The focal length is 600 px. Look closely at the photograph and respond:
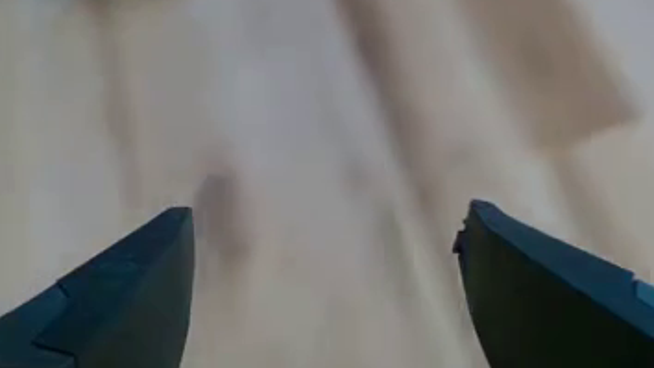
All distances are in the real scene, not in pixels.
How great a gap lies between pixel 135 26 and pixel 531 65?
0.156m

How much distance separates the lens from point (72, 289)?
70 mm

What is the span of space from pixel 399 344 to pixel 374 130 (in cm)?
7.3

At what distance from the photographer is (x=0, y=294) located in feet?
0.651

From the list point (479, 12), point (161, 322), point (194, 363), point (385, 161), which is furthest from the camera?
point (479, 12)

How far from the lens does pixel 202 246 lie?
0.203 metres

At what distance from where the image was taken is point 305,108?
22.1cm

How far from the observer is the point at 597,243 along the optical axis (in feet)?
0.657

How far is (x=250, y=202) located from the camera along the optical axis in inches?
8.20

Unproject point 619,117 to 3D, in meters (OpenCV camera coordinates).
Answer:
(0.101, -0.024, 0.216)

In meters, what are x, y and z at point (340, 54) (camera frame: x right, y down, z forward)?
(0.005, -0.050, 0.229)

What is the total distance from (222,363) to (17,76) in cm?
14.1

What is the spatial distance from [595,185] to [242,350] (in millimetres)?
127

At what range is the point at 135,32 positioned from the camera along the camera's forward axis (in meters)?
0.236

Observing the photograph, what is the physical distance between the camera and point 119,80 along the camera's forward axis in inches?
8.98

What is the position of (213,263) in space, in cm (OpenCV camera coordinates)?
(-3.8, 2.6, 20.1)

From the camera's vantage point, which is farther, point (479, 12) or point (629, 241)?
point (479, 12)

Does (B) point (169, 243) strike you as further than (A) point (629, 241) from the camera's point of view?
No

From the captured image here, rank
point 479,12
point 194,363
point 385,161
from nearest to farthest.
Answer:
point 194,363
point 385,161
point 479,12

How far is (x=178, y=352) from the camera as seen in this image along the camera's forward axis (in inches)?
3.70

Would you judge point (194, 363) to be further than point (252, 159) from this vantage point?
No

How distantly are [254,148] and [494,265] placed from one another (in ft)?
0.442

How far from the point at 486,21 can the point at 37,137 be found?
0.178 metres
